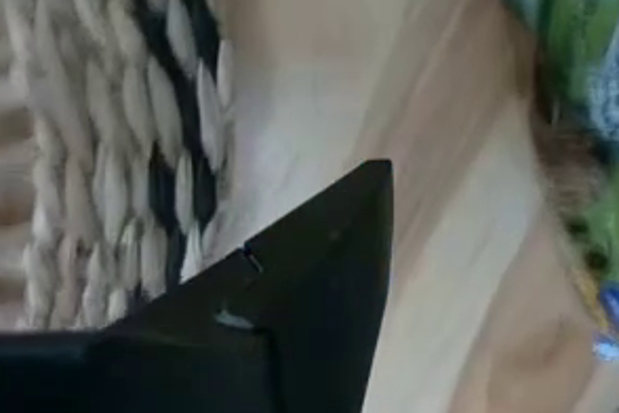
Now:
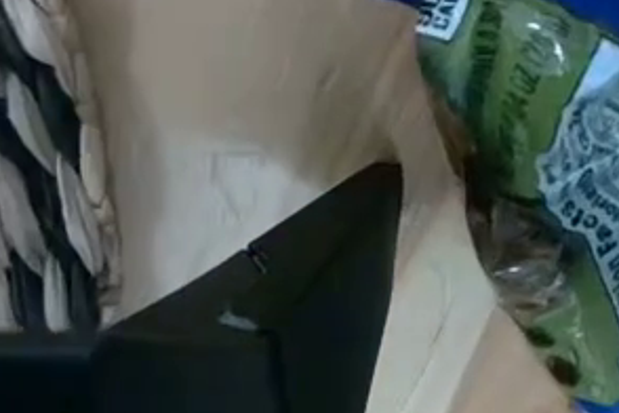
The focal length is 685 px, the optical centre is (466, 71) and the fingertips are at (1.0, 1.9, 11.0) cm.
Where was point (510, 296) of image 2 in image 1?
[557, 181]
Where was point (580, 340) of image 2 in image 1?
[612, 230]
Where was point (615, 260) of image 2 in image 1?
out of view
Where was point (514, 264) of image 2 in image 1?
[562, 153]
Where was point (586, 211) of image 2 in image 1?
out of view
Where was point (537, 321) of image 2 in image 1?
[579, 213]
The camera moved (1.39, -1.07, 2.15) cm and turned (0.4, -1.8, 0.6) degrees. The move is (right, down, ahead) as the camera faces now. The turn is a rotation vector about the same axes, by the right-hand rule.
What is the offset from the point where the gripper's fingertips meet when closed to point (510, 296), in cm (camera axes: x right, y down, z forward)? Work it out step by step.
In image 1: (557, 181)
Lens distortion: small
With the camera's turn undone = (557, 181) rotated by (-0.4, 1.8, -0.6) degrees = (580, 185)
Shift in y = 185 - 296 = -111 px
Pixels from centre = 185 - 71 = 114 px
Depth = (focal length * move down - pixels from centre * move ahead) / shift = (685 * (-1.07) - 114 * 2.15) / (-111) = (-732.95 - 245.1) / (-111) = -978.05 / (-111) = 8.8 cm
Right of the camera = (x - centre x) * depth / focal length = (510 - 466) * 8.8 / 685 = 0.6 cm
Down from the camera = (y - centre y) * depth / focal length = (296 - 71) * 8.8 / 685 = 2.9 cm
From the fingertips = (right, down, depth) - fingertips = (0.6, 2.9, 8.8) - (1.0, 1.9, 11.0) = (-0.4, 1.0, -2.2) cm
Between the fingers? yes
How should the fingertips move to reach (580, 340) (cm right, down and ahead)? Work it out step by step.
In image 1: (612, 230)
Lens distortion: small
With the camera's turn undone = (612, 230) rotated by (-0.4, 1.8, -0.6) degrees = (637, 235)
Shift in y = 235 - 340 = -105 px
Pixels from centre = 235 - 71 = 164 px
Depth = (focal length * move down - pixels from centre * move ahead) / shift = (685 * (-1.07) - 164 * 2.15) / (-105) = (-732.95 - 352.6) / (-105) = -1085.55 / (-105) = 10.3 cm
Right of the camera = (x - centre x) * depth / focal length = (580 - 466) * 10.3 / 685 = 1.7 cm
Down from the camera = (y - centre y) * depth / focal length = (340 - 71) * 10.3 / 685 = 4.0 cm
From the fingertips = (right, down, depth) - fingertips = (1.7, 4.0, 10.3) - (1.0, 1.9, 11.0) = (0.7, 2.1, -0.7) cm
Between the fingers? no
